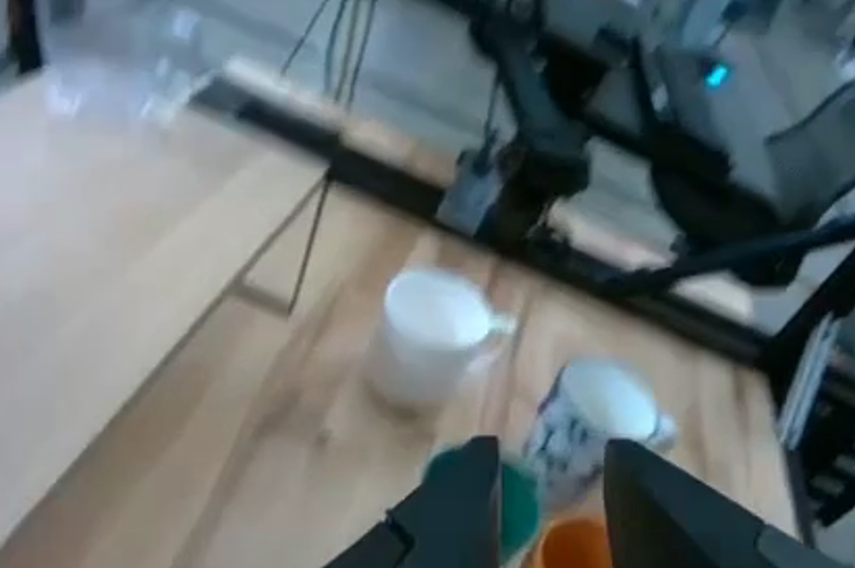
Knock the white mug at (428,341) into the flowered grey-white mug at (596,417): which way does the flowered grey-white mug at (596,417) go on camera, left or right? right
From the camera's view, does the flowered grey-white mug at (596,417) add to the count of things on the gripper's left side? no
